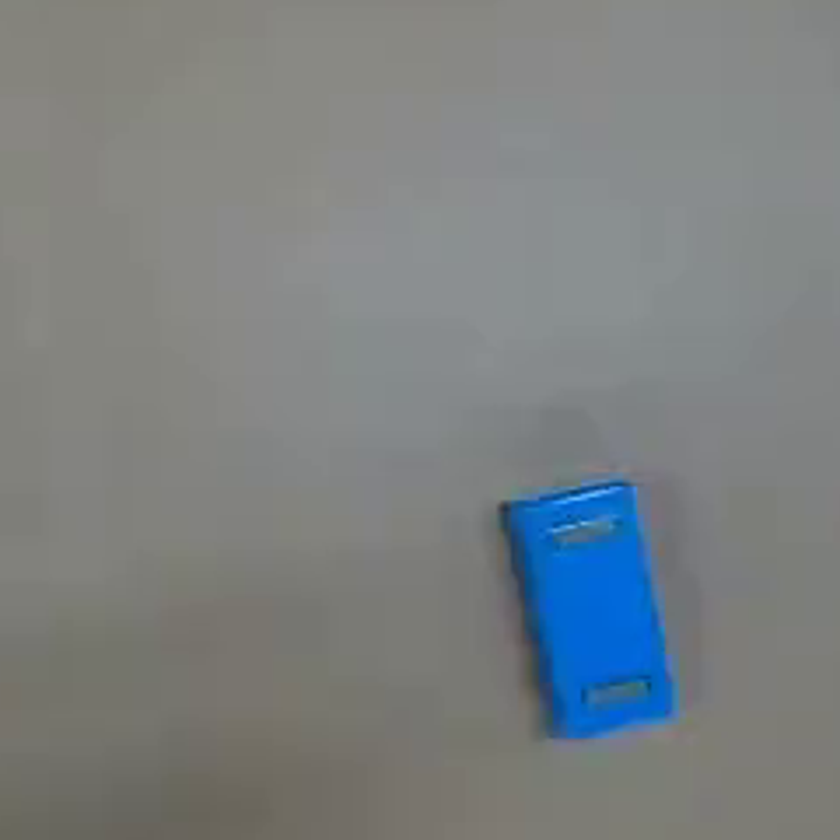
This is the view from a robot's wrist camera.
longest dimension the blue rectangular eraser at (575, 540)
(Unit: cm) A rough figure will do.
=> 11 cm
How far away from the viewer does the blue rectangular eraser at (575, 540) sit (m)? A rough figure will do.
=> 0.60 m
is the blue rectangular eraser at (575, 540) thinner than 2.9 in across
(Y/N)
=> Y
